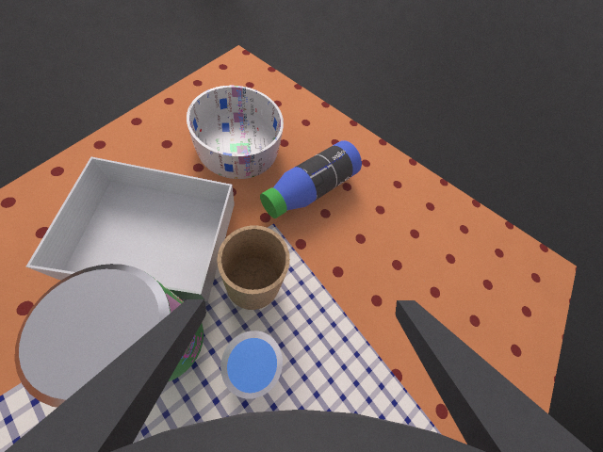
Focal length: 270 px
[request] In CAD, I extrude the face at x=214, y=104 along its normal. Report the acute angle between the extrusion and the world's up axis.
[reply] around 88 deg
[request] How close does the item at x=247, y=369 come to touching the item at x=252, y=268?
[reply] around 2.3 centimetres
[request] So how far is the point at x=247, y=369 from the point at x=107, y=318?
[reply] around 8.1 centimetres
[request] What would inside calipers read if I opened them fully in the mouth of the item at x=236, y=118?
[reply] around 9.8 centimetres
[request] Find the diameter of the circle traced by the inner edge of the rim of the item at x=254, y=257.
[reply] around 4.7 centimetres
